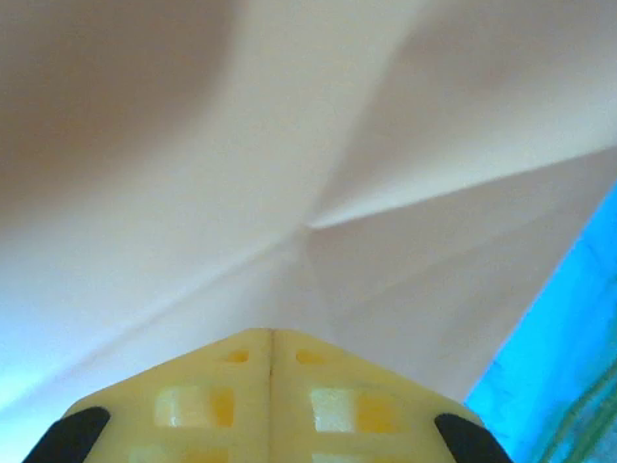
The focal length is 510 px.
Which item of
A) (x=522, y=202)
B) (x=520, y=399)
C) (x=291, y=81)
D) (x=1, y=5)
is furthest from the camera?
(x=520, y=399)

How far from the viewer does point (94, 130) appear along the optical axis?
0.316ft

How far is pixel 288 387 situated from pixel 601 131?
0.208 meters

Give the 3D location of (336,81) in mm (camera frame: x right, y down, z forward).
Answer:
(7, -38, 128)

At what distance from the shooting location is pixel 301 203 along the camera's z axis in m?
0.138

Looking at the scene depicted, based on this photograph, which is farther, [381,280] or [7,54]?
[381,280]

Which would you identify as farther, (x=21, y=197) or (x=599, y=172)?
(x=599, y=172)

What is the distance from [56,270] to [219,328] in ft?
0.153

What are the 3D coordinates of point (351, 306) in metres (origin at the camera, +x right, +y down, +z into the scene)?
(0.014, 0.024, 0.167)

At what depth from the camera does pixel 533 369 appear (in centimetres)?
27.4

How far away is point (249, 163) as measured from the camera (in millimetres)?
121

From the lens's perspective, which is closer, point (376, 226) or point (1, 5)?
point (1, 5)

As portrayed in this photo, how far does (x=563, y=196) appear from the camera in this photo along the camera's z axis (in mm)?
224

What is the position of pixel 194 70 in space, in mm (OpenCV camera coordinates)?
(-24, -34, 104)

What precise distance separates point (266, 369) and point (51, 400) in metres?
0.066

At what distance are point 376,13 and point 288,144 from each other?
0.040m

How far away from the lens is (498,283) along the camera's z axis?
0.706ft

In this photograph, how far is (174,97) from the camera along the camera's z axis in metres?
0.104

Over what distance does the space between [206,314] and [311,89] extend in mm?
62

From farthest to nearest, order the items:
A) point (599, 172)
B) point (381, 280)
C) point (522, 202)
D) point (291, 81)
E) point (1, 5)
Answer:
point (599, 172) → point (522, 202) → point (381, 280) → point (291, 81) → point (1, 5)

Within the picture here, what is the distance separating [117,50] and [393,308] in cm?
12.4

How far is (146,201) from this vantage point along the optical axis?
109 millimetres

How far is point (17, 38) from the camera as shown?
0.082 m
